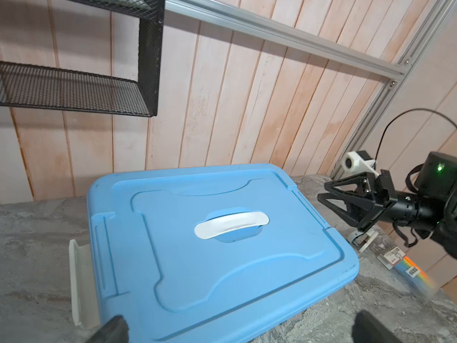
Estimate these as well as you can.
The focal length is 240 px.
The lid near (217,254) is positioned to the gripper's left.
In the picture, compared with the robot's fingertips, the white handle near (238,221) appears higher.
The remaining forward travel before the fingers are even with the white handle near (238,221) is 9 inches.
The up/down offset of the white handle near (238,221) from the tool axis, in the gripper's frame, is 4 inches down.
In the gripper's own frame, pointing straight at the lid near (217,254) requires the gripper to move down.
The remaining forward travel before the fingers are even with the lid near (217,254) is 6 inches.
